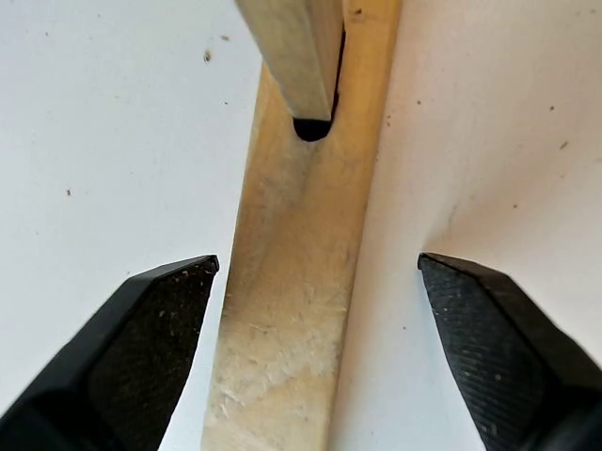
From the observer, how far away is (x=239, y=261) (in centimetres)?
9.5

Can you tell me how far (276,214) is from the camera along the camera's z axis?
90 millimetres

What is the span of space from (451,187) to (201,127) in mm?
98

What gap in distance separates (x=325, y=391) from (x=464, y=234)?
72 millimetres

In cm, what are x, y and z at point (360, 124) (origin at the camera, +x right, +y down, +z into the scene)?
(1.7, -4.0, 9.6)

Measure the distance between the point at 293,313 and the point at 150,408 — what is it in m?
0.04

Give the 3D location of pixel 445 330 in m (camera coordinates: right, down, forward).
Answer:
(0.038, 0.025, 0.080)

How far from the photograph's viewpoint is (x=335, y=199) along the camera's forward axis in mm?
93

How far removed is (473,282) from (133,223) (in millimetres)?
130

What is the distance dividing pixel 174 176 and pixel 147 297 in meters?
0.07

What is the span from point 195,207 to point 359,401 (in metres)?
0.10

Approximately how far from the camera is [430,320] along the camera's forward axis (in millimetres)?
98

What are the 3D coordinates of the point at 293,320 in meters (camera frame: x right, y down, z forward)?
(-0.005, 0.025, 0.092)

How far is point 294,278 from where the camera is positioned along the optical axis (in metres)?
0.09

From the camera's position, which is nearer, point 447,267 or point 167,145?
point 447,267

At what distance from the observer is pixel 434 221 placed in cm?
9.8

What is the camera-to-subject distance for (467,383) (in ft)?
0.23

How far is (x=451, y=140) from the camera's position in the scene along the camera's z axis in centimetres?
9.8

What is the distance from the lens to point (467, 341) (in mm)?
72
